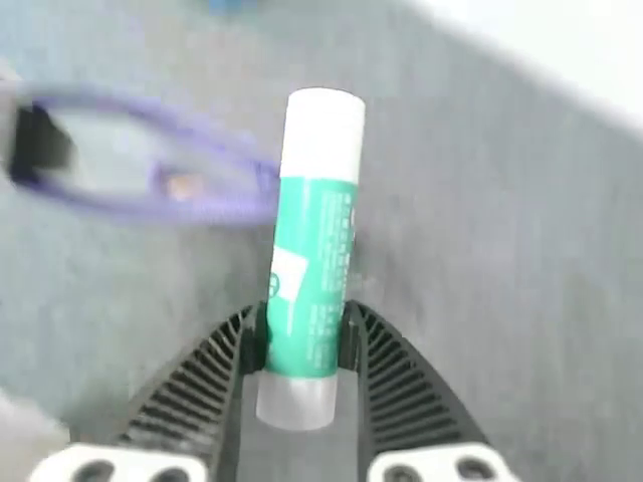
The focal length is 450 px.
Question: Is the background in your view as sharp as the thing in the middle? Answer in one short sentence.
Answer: No, the background is noticeably blurrier than the thing in the middle.

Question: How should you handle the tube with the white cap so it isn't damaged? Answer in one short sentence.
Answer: Hold it around its body with gentle, even pressure and avoid pulling on the cap.

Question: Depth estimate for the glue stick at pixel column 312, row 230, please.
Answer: 118 millimetres

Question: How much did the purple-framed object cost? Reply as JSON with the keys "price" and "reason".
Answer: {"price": null, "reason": "I can't tell the price from a photo."}

